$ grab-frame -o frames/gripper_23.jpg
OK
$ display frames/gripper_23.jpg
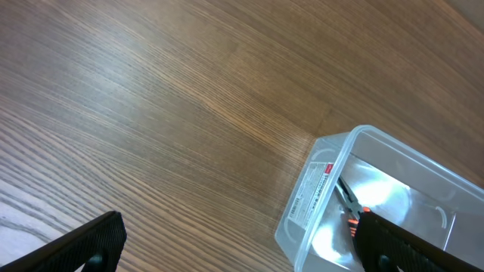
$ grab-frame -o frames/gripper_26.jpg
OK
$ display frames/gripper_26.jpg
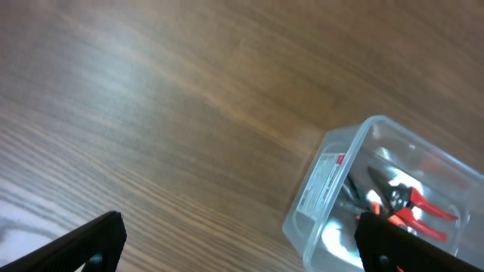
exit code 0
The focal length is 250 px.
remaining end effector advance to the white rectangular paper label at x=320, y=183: 16.1 cm
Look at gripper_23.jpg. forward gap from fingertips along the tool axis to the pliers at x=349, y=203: 20.9 cm
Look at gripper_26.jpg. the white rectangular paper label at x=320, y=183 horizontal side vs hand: Right
